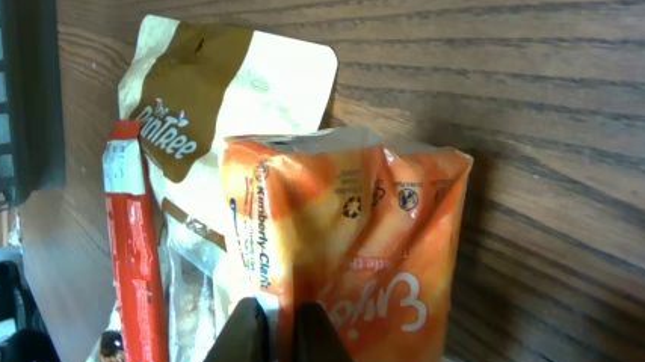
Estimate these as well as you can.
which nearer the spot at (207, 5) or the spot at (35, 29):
the spot at (207, 5)
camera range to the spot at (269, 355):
3 inches
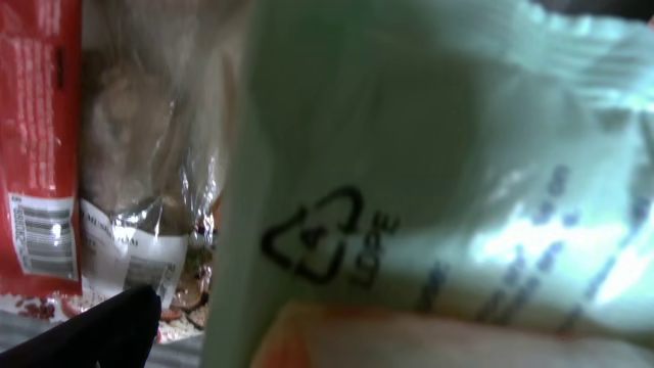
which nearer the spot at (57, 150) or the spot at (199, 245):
the spot at (57, 150)
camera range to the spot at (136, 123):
4 inches
